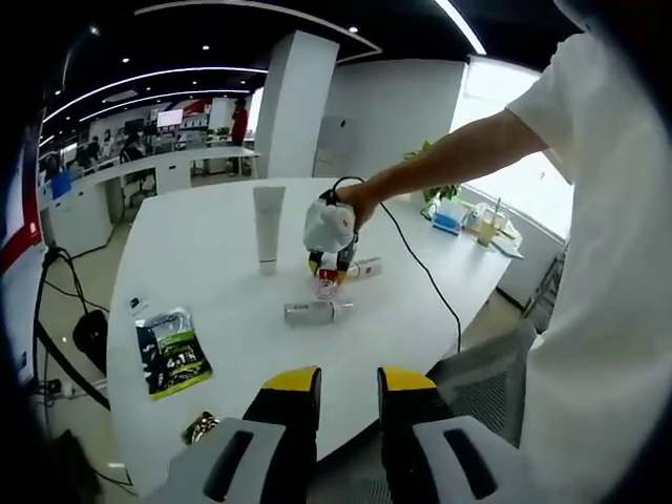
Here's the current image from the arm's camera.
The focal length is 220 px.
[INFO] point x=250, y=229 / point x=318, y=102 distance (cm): 267.2
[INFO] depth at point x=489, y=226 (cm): 85.1
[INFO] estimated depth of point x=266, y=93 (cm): 217.1
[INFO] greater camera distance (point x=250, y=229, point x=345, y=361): point x=250, y=229
